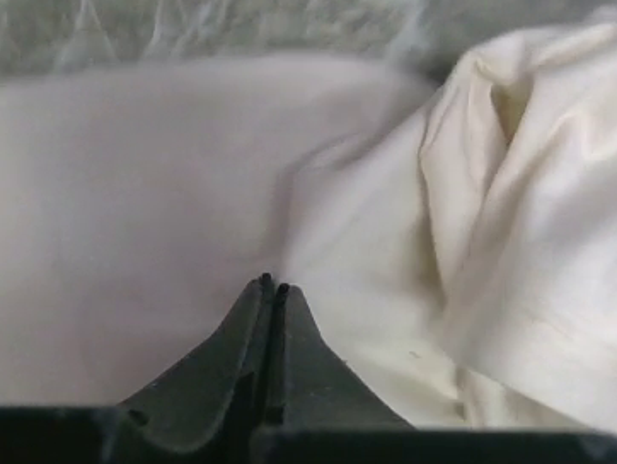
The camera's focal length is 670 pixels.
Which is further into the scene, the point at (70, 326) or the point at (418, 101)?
The point at (418, 101)
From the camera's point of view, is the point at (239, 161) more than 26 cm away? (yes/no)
No
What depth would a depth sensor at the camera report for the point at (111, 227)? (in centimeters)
Roughly 18.2 cm
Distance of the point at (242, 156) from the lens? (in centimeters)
Roughly 19.6 cm
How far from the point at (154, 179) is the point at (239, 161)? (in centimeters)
Roughly 2.6 cm
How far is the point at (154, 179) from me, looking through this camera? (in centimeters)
Roughly 18.6 cm
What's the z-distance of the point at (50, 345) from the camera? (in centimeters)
Roughly 17.8 cm
